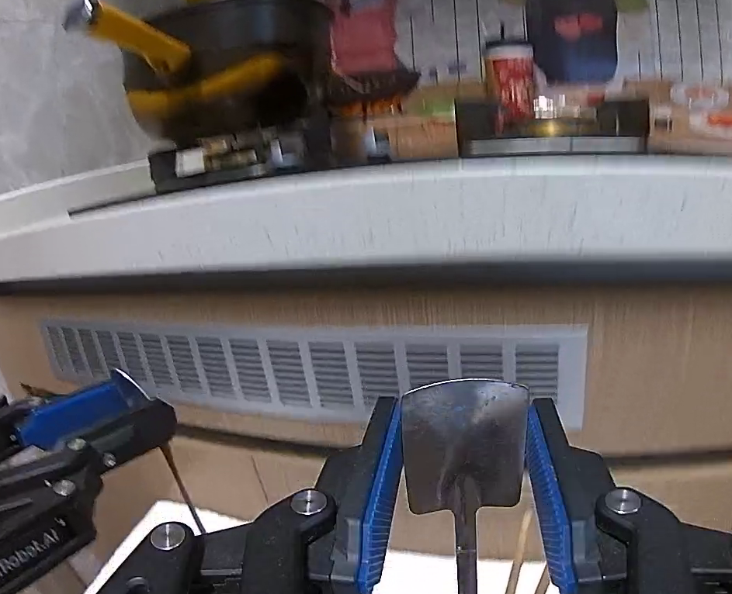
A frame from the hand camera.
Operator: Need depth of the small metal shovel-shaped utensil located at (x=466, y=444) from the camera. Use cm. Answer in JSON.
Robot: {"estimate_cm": 11.0}
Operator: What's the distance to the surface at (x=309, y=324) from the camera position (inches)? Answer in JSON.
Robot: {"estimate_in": 13.7}
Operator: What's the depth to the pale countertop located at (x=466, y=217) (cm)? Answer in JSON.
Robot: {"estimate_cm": 26.0}
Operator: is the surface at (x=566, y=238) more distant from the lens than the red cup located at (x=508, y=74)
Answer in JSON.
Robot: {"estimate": false}
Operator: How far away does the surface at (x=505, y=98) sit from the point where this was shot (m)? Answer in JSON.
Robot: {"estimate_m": 0.681}
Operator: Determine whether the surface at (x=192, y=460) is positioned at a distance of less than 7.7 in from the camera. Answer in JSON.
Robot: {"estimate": false}
